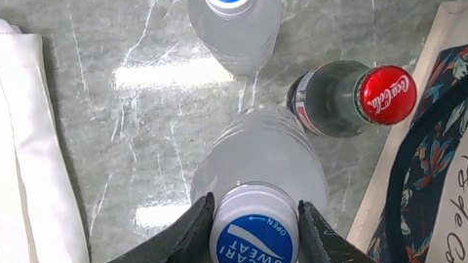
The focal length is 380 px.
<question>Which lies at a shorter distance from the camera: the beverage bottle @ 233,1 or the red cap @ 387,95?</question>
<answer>The red cap.</answer>
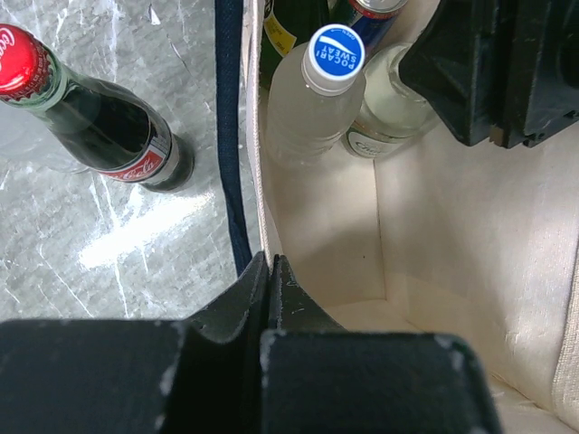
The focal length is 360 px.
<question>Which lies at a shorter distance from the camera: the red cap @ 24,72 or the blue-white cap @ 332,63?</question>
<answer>The red cap.</answer>
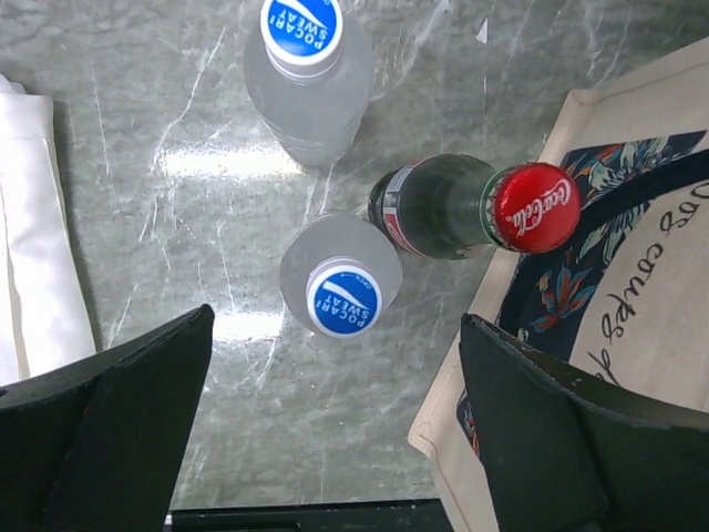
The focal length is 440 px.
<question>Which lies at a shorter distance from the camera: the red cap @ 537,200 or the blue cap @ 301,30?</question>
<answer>The red cap.</answer>
